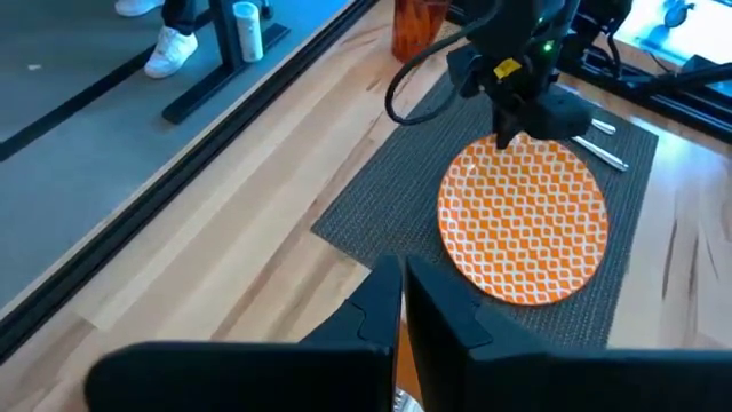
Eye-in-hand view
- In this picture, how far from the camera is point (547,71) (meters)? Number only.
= 0.365
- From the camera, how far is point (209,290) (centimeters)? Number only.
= 39.1
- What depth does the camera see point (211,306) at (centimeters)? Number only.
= 38.3
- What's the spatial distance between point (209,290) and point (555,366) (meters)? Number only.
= 0.409
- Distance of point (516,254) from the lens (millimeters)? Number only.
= 440
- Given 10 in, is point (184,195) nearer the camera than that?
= No
